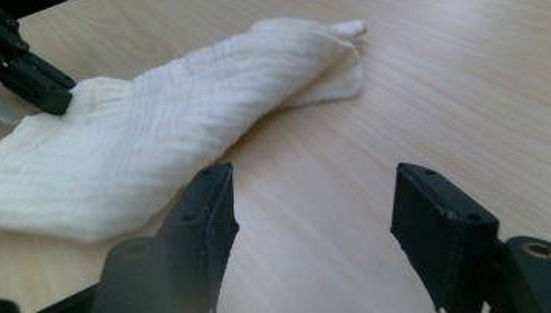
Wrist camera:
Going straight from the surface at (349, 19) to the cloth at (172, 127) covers 20.4 centimetres.
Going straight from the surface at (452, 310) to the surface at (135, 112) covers 21.1 centimetres.
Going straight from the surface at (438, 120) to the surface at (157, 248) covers 20.2 centimetres.
